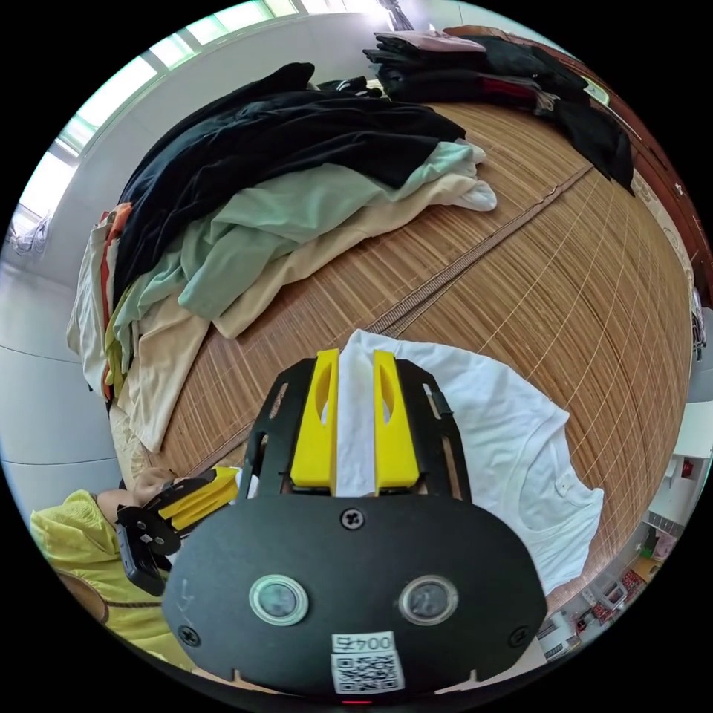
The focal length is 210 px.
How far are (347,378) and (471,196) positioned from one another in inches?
10.54

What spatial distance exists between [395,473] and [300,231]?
23.3 centimetres

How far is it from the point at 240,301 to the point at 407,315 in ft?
0.66

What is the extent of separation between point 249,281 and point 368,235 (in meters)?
0.15

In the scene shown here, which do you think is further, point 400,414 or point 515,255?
point 515,255

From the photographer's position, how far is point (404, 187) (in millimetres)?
183

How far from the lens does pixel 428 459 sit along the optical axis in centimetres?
6.4

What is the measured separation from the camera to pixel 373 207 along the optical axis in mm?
199

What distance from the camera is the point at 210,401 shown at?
0.782ft

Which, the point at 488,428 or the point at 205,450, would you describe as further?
the point at 205,450

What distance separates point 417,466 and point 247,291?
0.26m

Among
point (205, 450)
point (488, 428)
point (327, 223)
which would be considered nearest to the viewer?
point (488, 428)

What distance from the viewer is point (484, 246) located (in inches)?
7.71

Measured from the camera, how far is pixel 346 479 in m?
0.18

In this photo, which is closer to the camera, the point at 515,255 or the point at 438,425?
the point at 438,425

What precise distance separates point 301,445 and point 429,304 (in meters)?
0.18

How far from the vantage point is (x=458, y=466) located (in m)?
0.06

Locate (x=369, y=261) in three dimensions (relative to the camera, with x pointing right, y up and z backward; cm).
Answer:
(1.4, 11.3, -21.8)

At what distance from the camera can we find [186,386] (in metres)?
0.25

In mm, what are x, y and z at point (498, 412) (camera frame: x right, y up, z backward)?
(137, -49, -169)

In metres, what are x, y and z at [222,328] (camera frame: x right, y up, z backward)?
(-0.172, 0.042, -0.230)

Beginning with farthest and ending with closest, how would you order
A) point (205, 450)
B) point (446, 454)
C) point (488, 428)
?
1. point (205, 450)
2. point (488, 428)
3. point (446, 454)

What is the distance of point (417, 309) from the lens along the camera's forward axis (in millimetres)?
202
